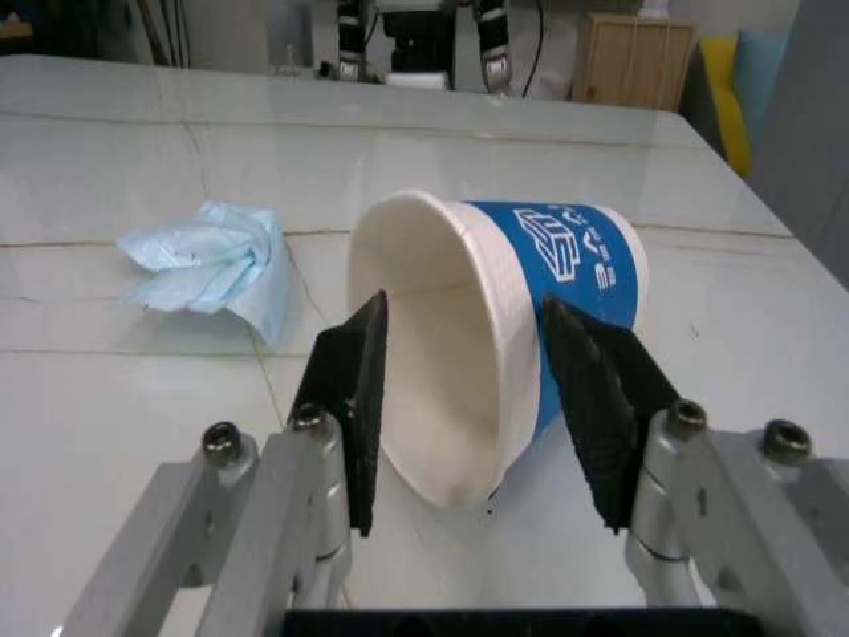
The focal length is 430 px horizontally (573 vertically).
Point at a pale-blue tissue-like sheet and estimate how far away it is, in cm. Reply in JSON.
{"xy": [219, 259], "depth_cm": 25.2}
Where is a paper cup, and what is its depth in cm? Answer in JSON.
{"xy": [464, 390], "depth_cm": 17.2}
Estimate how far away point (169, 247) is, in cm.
26.3
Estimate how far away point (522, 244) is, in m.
0.143
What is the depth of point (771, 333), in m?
0.243
